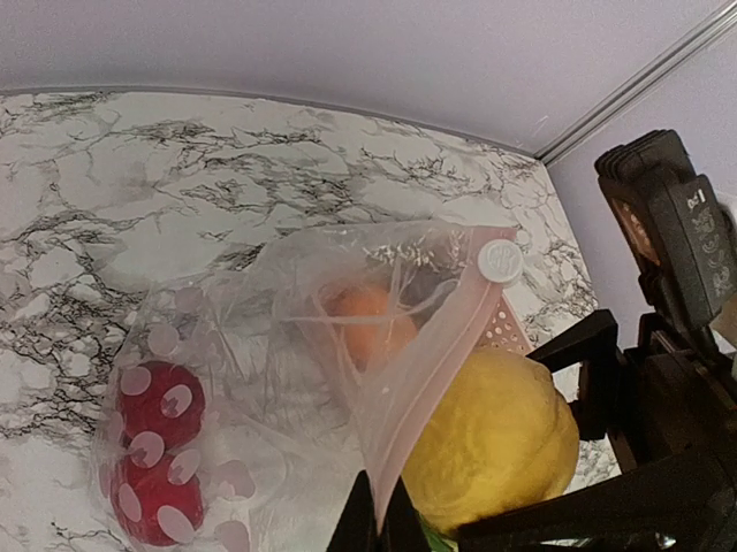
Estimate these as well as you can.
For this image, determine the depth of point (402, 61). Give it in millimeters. 498mm
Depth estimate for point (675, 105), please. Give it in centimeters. 53.3cm
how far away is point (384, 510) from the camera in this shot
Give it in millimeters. 72mm
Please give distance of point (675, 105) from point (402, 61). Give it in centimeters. 53.2cm
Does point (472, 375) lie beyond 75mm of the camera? yes
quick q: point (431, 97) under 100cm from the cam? yes
